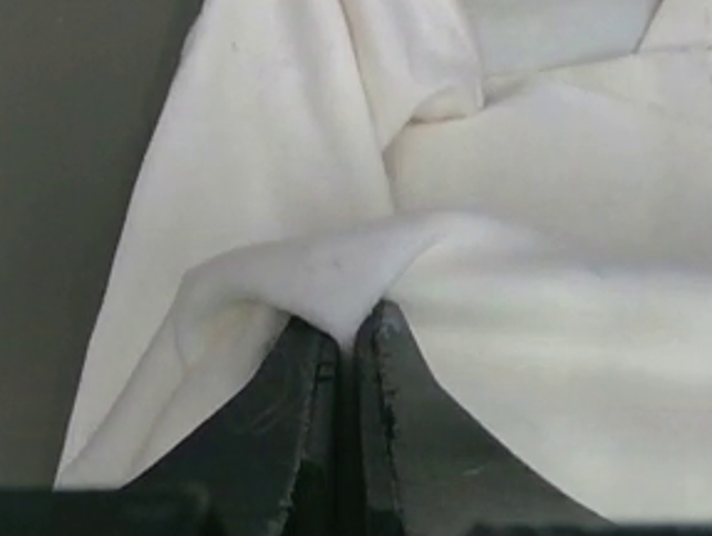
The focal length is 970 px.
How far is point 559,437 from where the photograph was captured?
17.0 cm

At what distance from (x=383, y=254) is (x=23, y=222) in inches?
6.16

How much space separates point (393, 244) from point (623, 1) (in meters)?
0.201

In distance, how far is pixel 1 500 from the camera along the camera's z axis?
3.5 cm

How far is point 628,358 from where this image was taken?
0.563ft

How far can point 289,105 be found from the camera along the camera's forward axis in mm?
280

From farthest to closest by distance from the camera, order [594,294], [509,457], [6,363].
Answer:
[6,363] → [594,294] → [509,457]

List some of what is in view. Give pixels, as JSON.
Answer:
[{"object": "cloth", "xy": [529, 229]}]

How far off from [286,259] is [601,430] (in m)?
0.067

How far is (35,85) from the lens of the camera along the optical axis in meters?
0.276

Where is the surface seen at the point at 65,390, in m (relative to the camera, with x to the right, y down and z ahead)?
(-0.080, 0.034, 0.268)

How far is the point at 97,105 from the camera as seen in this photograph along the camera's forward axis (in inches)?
11.00

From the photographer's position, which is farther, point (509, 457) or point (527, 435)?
point (527, 435)

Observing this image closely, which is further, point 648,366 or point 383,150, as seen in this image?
point 383,150

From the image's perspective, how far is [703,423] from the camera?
178mm

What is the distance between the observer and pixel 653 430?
0.176 metres

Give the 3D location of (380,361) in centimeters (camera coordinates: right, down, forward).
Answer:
(0.3, 1.1, 11.6)

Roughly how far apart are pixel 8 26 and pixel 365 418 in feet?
0.724
